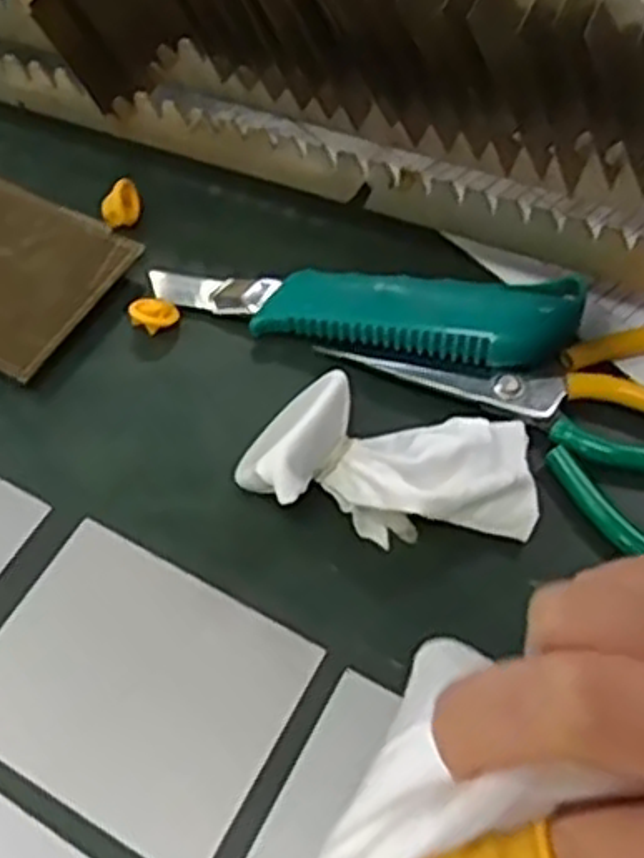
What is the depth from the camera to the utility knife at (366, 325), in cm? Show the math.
Edges: (153, 293), (586, 305)
True size across the line of sight ≈ 17.7 cm
Size in the image = √((586 − 153)² + (305 − 293)²) = 433 px
Focal length ≈ 990 px
Depth = focal length × true size ÷ size in the image = 990 × 17.7 ÷ 433 = 40.5 cm
